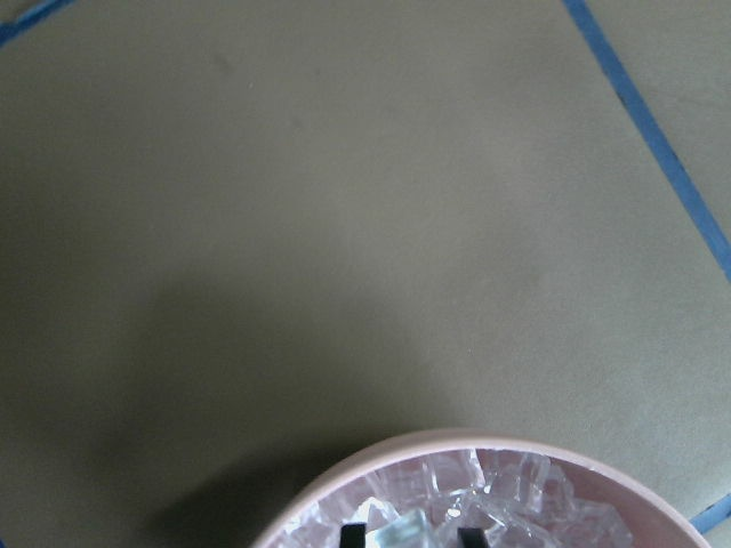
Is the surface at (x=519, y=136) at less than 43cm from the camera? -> Yes.
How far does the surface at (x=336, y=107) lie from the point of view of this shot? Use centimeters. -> 27.5cm.
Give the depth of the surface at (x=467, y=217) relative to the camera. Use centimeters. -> 27.6cm.
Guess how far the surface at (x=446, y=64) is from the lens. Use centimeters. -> 27.5cm.
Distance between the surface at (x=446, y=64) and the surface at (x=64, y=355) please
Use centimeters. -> 25.0cm.
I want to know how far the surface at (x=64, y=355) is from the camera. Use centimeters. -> 27.4cm.
